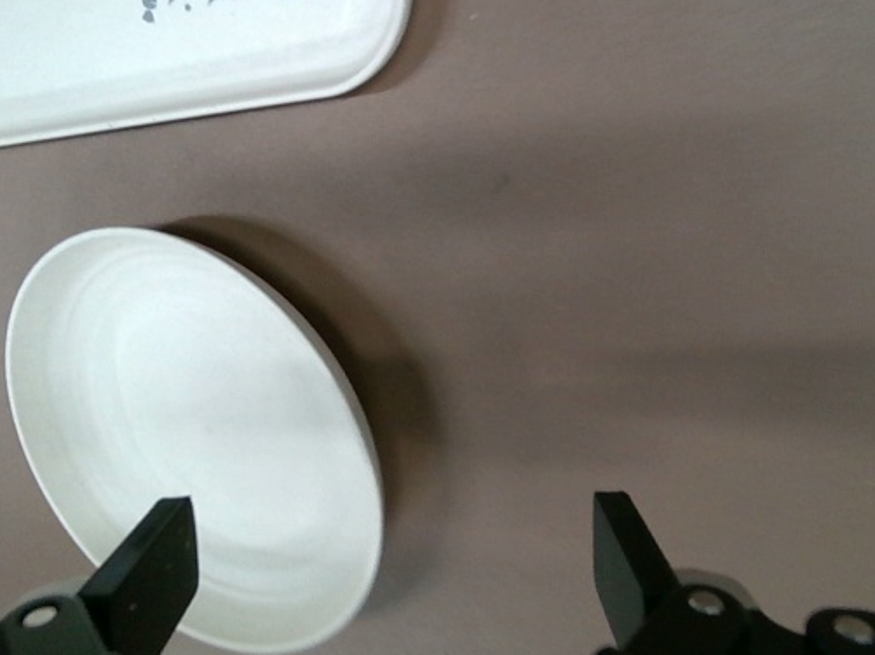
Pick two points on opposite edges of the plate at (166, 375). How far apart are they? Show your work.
Physical span ≈ 19.1 cm
Edges: (55, 249), (339, 628)
Span in the image = √((339 − 55)² + (628 − 249)²) = 474 px
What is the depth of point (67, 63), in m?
0.268
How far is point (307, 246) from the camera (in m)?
0.255
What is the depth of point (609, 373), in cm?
22.2
